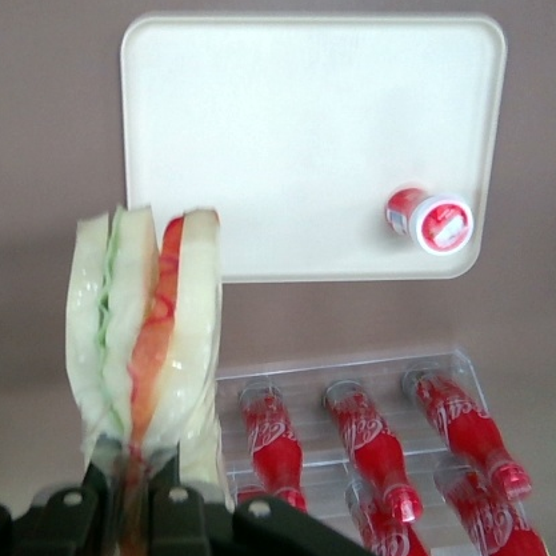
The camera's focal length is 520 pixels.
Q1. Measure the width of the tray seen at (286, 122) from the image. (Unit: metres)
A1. about 0.272m

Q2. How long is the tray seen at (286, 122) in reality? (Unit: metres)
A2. about 0.387m

